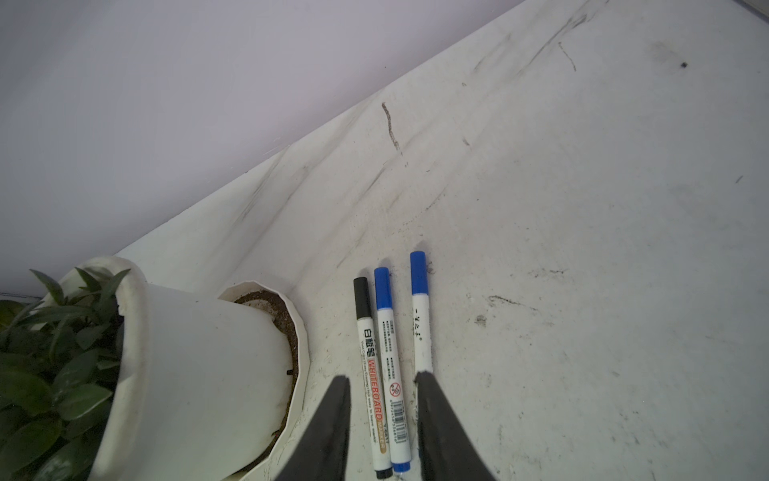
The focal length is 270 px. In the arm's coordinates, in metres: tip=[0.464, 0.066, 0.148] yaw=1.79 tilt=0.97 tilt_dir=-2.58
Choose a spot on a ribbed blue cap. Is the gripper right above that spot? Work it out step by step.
Ribbed blue cap: at (399, 465)
Going straight down, the gripper lands at: (452, 373)
Offset right in the picture: about -0.040 m
Offset up in the picture: about -0.052 m
Picture right, in the arm's axes = (cos(yaw), sin(yaw)) = (cos(1.79), sin(1.79)) = (-0.217, 0.976)
Picture up, in the arm's axes = (-sin(yaw), cos(yaw)) = (-0.976, -0.217)
Move = offset right * picture right + offset up * picture up = -0.040 * (-0.217, 0.976) + (-0.052) * (-0.976, -0.217) = (0.059, -0.028) m
New position = tip + move = (0.464, 0.066) + (0.059, -0.028) = (0.523, 0.038) m
Distance to move = sqrt(0.059^2 + (-0.028)^2) = 0.065 m
Lined up (within 0.02 m)? 0.065 >= 0.02, so no
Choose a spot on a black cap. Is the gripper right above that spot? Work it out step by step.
Black cap: at (361, 283)
Going straight down, the gripper lands at: (452, 373)
Offset right in the picture: about -0.070 m
Offset up in the picture: about 0.069 m
Picture right, in the arm's axes = (cos(yaw), sin(yaw)) = (cos(1.79), sin(1.79)) = (-0.217, 0.976)
Picture up, in the arm's axes = (-sin(yaw), cos(yaw)) = (-0.976, -0.217)
Move = offset right * picture right + offset up * picture up = -0.070 * (-0.217, 0.976) + 0.069 * (-0.976, -0.217) = (-0.052, -0.083) m
New position = tip + move = (0.464, 0.066) + (-0.052, -0.083) = (0.412, -0.017) m
Distance to move = sqrt((-0.052)^2 + (-0.083)^2) = 0.098 m
Lined up (within 0.02 m)? 0.098 >= 0.02, so no
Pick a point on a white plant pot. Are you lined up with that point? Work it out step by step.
White plant pot: at (204, 383)
Going straight down, the gripper lands at: (452, 373)
Offset right in the picture: about -0.135 m
Offset up in the picture: about -0.003 m
Picture right, in the arm's axes = (cos(yaw), sin(yaw)) = (cos(1.79), sin(1.79)) = (-0.217, 0.976)
Picture up, in the arm's axes = (-sin(yaw), cos(yaw)) = (-0.976, -0.217)
Move = offset right * picture right + offset up * picture up = -0.135 * (-0.217, 0.976) + (-0.003) * (-0.976, -0.217) = (0.032, -0.131) m
New position = tip + move = (0.464, 0.066) + (0.032, -0.131) = (0.496, -0.065) m
Distance to move = sqrt(0.032^2 + (-0.131)^2) = 0.135 m
Lined up (within 0.02 m)? 0.135 >= 0.02, so no
